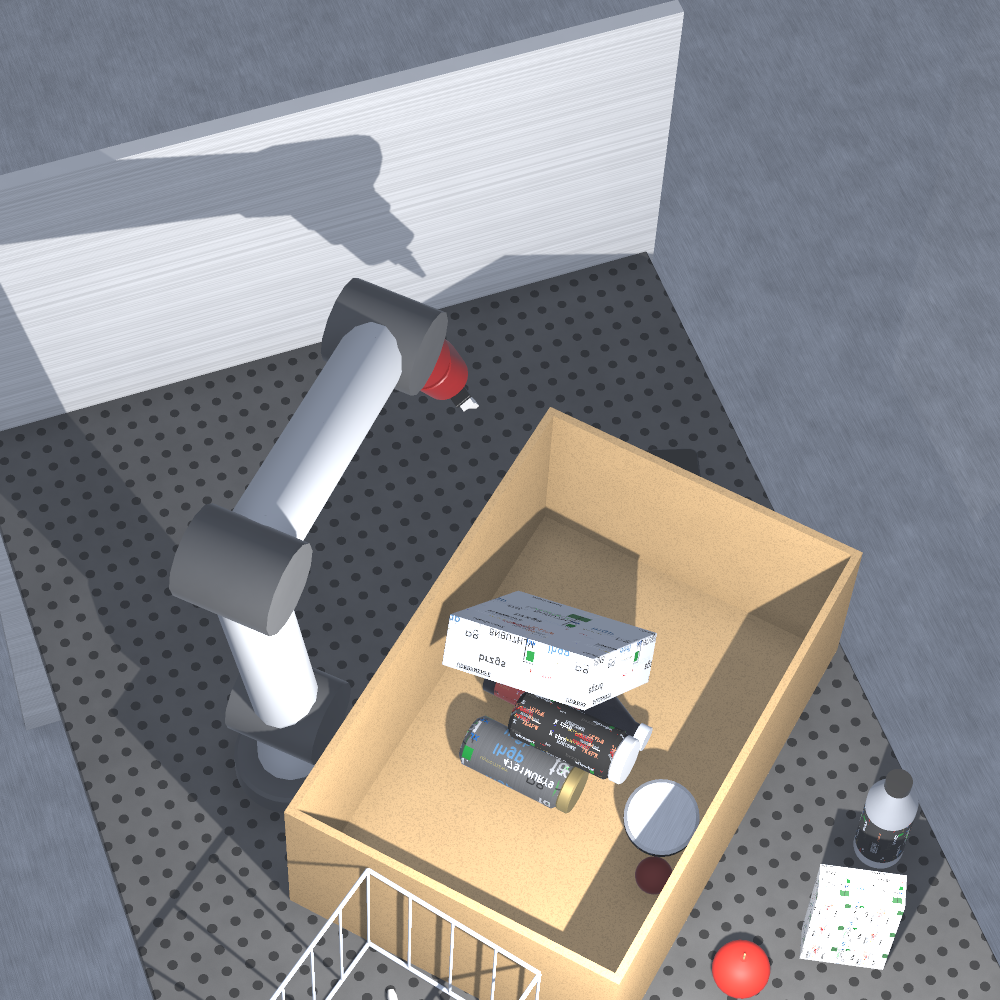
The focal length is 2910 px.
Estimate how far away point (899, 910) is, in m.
3.119
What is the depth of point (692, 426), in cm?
363.8
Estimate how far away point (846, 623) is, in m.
4.368
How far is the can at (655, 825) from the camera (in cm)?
325.5
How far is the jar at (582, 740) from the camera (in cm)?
328.5
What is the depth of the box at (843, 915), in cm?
313.1
